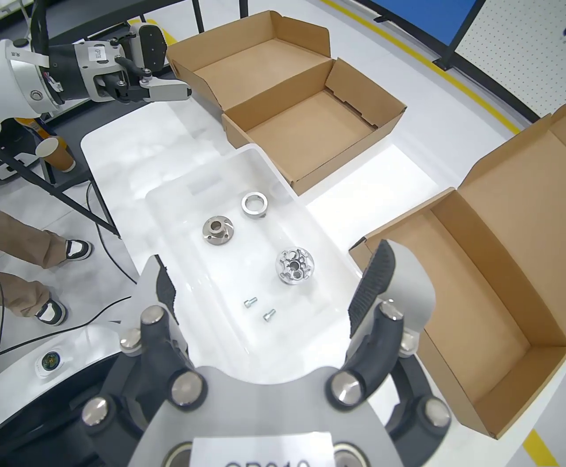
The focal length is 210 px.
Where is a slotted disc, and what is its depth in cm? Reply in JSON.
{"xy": [294, 266], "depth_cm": 32.6}
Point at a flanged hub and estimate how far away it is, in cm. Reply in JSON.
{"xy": [217, 230], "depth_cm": 36.8}
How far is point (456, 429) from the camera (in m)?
0.289
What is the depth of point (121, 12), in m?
0.368
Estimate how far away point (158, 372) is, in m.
0.065
